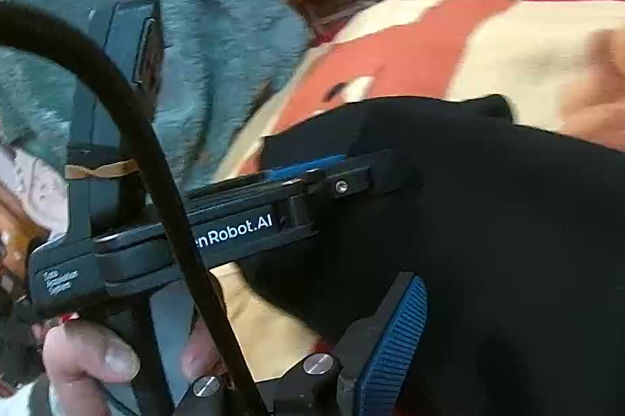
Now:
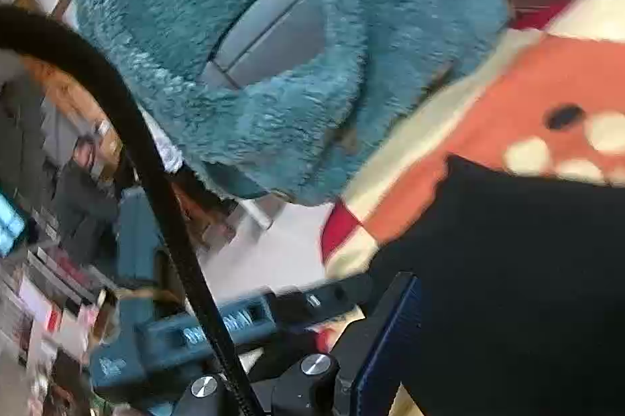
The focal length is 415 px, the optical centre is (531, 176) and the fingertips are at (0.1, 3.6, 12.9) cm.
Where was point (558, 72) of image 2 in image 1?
[335, 65]
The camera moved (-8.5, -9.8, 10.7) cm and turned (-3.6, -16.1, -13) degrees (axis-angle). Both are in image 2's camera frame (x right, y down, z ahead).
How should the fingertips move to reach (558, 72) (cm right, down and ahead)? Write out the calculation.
Same point in image 1: (335, 65)
Lens distortion: too large to triangulate
Estimated depth ≈ 34.6 cm
Right of the camera ≈ 2.3 cm
Down from the camera ≈ -8.9 cm
Offset = (right, down, depth) − fingertips = (2.3, -8.9, 34.6) − (0.1, 3.6, 12.9) = (2.2, -12.5, 21.7) cm
Between the fingers? no
